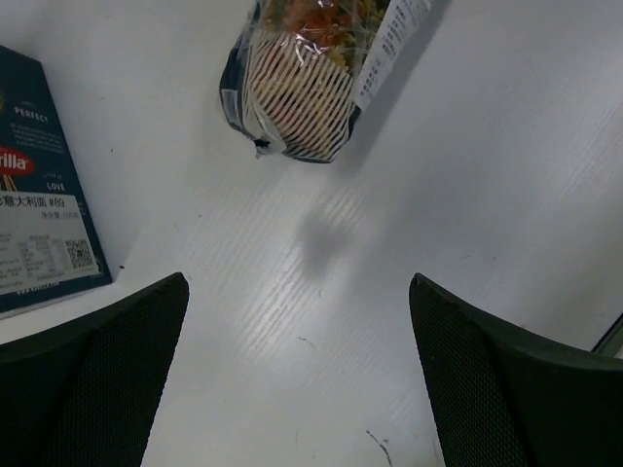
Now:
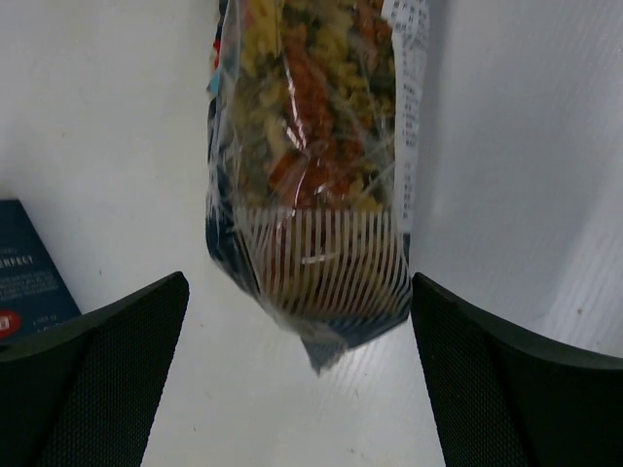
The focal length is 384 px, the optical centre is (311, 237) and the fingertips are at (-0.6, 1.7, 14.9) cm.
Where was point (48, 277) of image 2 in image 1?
[58, 141]
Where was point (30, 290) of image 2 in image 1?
[44, 145]
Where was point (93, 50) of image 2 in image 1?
out of view
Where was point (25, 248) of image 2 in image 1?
[43, 108]
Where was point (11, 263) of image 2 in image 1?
[31, 115]
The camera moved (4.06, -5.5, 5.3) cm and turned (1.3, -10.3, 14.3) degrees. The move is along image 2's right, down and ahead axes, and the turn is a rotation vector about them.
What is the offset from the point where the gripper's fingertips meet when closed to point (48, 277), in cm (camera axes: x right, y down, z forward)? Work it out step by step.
Match in image 1: (58, 141)
Lens distortion: small
With the camera's turn undone = (58, 141) rotated by (-1.3, 10.3, -14.3) degrees = (135, 210)
Parallax in x = 135 - 48 = 87 px
Pixels from centre = 135 - 311 = -176 px
Depth = (focal length * move right - pixels from centre * move ahead) / parallax = (384 * 4.06 - (-176) * 5.3) / 87 = (1559.04 - (-932.8)) / 87 = 2491.84 / 87 = 28.6 cm
Right of the camera ≈ -19.9 cm
Down from the camera ≈ 3.1 cm
Offset = (right, down, depth) - fingertips = (-19.9, 3.1, 28.6) - (-0.6, 1.7, 14.9) = (-19.3, 1.4, 13.7) cm
Between the fingers? no
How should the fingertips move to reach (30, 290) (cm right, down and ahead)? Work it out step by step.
Match in image 1: (44, 145)
Lens distortion: small
With the camera's turn undone = (44, 145) rotated by (-1.3, 10.3, -14.3) degrees = (125, 216)
Parallax in x = 125 - 30 = 95 px
Pixels from centre = 125 - 311 = -186 px
Depth = (focal length * move right - pixels from centre * move ahead) / parallax = (384 * 4.06 - (-186) * 5.3) / 95 = (1559.04 - (-985.8)) / 95 = 2544.84 / 95 = 26.8 cm
Right of the camera ≈ -19.9 cm
Down from the camera ≈ 3.8 cm
Offset = (right, down, depth) - fingertips = (-19.9, 3.8, 26.8) - (-0.6, 1.7, 14.9) = (-19.3, 2.1, 11.9) cm
Between the fingers? no
